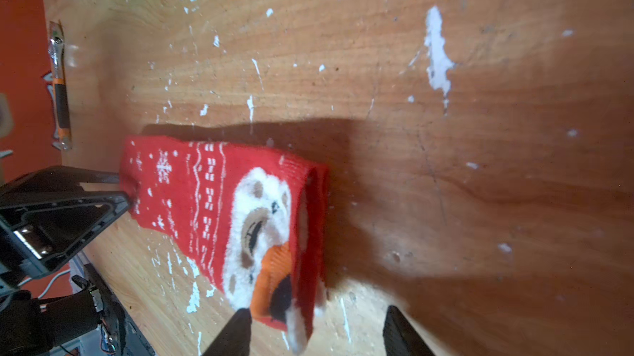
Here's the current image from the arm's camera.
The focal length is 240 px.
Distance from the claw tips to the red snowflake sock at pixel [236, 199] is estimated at 73 millimeters.
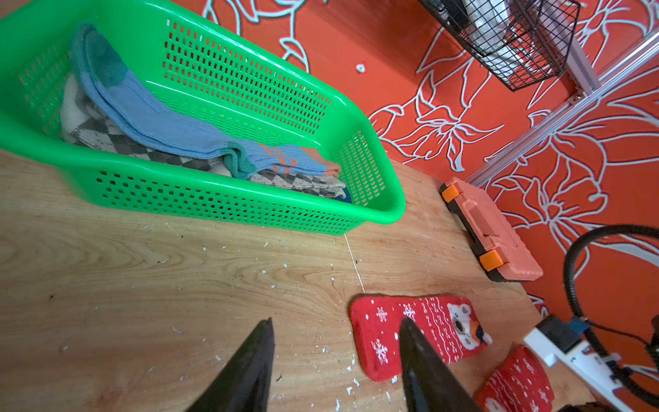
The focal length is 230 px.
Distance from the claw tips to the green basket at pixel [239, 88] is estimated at 362 millimeters.
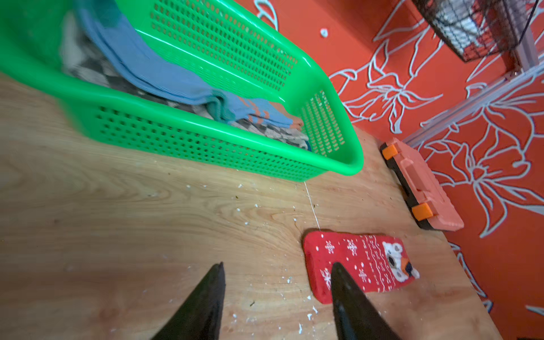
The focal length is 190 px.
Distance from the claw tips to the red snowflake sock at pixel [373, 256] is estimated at 295 millimeters.
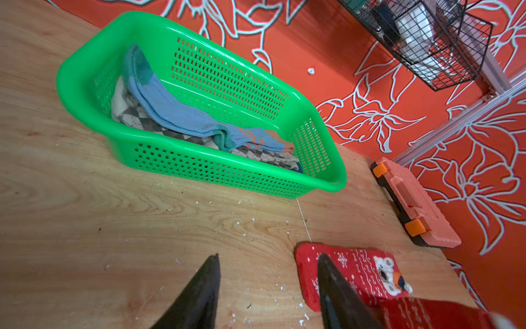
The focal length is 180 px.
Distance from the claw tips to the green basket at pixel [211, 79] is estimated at 362 millimeters.
